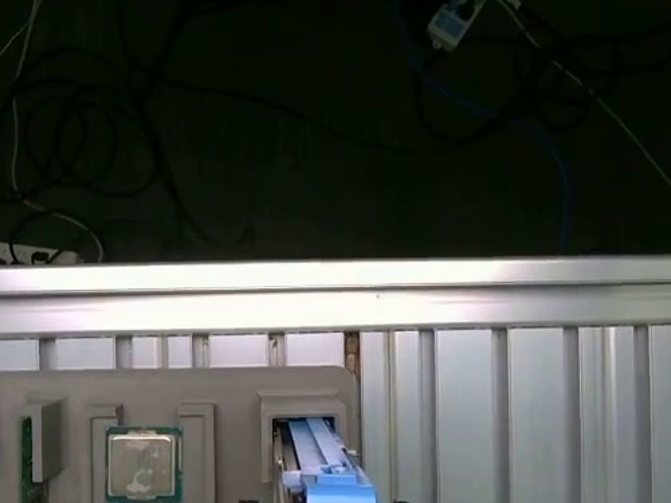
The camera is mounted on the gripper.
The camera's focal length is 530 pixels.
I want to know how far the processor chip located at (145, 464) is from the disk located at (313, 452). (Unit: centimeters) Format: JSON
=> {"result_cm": 11.4}
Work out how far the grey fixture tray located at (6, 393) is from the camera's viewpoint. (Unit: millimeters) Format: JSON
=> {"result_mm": 265}
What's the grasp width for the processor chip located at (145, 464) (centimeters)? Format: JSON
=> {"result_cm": 3.7}
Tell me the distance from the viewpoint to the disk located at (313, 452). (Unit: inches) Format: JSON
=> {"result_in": 7.0}
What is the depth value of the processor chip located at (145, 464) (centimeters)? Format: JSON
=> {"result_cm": 25.6}
